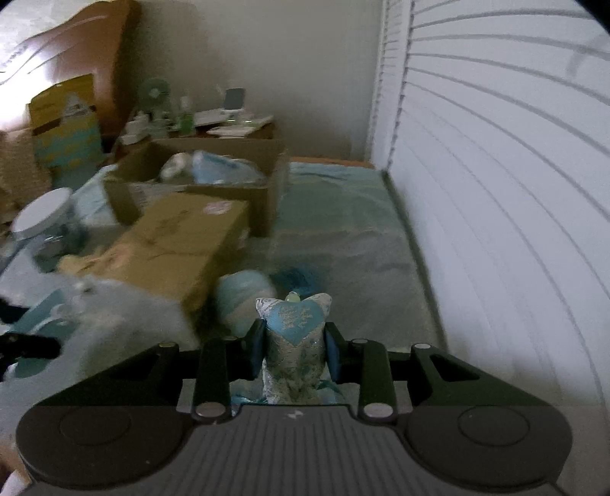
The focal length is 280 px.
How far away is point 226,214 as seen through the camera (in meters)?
0.242

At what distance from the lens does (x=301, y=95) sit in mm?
859

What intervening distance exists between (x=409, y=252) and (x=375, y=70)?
0.775m

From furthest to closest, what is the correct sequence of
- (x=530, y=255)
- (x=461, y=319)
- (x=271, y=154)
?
(x=271, y=154)
(x=461, y=319)
(x=530, y=255)

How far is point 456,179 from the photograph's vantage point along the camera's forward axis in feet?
0.753

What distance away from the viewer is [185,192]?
273 millimetres

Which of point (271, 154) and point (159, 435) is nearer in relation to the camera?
point (159, 435)

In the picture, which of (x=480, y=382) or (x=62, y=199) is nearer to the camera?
(x=480, y=382)

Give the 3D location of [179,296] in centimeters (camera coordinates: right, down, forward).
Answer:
(-7.5, 2.3, 17.2)

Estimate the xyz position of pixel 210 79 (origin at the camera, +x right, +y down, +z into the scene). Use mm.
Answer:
(-303, -645, 825)

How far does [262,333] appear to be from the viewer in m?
0.114

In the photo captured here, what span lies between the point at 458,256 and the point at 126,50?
1.119 m

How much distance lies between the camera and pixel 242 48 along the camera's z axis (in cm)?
75.2

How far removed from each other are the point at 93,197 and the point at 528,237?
570 mm

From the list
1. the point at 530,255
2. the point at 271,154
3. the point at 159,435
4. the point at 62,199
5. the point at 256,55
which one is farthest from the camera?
the point at 256,55

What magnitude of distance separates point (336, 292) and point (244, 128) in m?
0.664

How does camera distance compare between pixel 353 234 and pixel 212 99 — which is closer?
pixel 353 234

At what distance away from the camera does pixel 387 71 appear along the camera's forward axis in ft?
2.078

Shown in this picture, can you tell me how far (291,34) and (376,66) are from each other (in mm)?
301

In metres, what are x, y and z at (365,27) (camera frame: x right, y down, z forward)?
(0.222, -0.746, 0.659)

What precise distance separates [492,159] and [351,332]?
0.177 metres

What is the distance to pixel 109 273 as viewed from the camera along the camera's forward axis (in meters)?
0.181

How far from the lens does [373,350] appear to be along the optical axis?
86mm
